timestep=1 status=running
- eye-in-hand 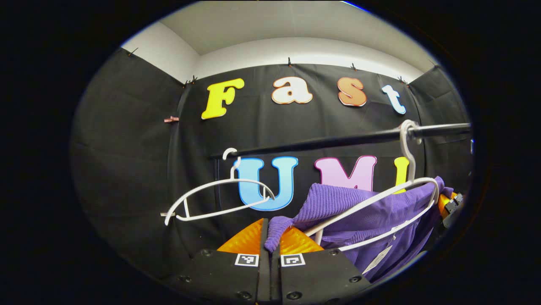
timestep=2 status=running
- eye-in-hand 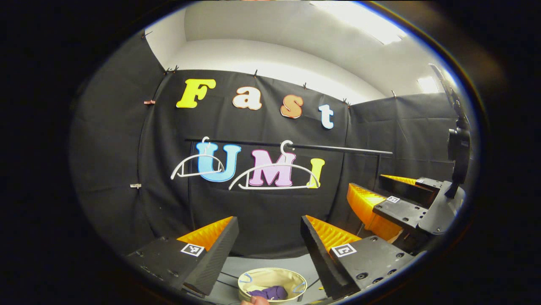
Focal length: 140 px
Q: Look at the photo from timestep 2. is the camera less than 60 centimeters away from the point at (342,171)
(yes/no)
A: No
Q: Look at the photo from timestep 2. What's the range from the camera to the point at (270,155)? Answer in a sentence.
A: The point at (270,155) is at a depth of 100.3 centimeters.
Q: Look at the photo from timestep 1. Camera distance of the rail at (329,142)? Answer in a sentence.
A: The rail at (329,142) is at a depth of 18.3 centimeters.
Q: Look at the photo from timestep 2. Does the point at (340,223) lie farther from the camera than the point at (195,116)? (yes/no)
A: Yes
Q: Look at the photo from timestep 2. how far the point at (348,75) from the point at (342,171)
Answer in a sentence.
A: A string stretched from the point at (348,75) to the point at (342,171) would measure 178.1 centimeters.
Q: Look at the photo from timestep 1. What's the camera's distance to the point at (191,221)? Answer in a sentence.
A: Relative to the camera, the point at (191,221) sits at a depth of 71.4 centimeters.
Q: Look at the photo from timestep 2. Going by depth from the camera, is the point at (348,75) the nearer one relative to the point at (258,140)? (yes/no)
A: No
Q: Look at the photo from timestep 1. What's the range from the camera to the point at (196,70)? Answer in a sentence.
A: The point at (196,70) lies at roughly 96.8 centimeters from the camera.
